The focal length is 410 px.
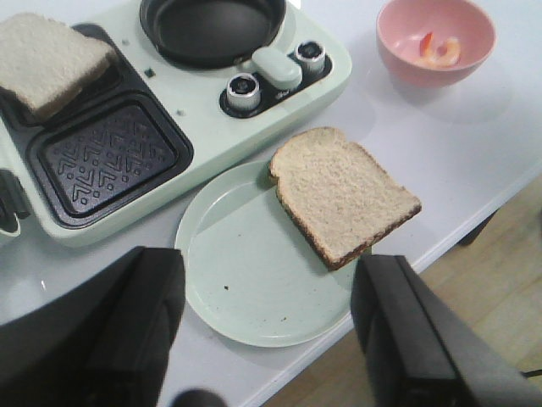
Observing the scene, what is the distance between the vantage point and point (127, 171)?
391 mm

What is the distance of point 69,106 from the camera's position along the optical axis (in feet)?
1.403

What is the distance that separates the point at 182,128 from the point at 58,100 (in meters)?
0.126

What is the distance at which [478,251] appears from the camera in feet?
4.247

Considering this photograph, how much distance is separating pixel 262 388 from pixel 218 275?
0.342 feet

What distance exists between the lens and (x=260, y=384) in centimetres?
34.7

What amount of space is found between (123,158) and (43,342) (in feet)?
1.152

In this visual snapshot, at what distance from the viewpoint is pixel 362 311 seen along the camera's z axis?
105mm

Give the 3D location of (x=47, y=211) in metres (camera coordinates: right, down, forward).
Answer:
(-0.196, 0.023, 0.366)

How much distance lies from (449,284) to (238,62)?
106.0 cm

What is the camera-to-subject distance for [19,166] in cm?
38.8

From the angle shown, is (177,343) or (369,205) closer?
(177,343)

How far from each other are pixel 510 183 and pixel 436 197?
0.082 m

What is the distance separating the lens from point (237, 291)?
1.255 feet

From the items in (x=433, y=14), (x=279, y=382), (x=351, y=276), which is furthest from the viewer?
(x=433, y=14)

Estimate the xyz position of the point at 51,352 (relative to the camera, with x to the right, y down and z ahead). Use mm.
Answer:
(-35, 27, 66)

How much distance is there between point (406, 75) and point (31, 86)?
0.400 meters

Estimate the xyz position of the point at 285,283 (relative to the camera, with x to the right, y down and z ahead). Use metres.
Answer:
(0.013, 0.092, 0.387)

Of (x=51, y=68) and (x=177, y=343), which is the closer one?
(x=177, y=343)

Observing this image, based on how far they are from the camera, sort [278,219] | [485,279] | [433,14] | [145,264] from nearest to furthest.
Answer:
[145,264]
[278,219]
[433,14]
[485,279]

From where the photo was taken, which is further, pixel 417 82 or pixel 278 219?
pixel 417 82

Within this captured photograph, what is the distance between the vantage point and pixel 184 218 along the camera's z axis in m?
0.406

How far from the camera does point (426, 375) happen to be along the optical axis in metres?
0.071
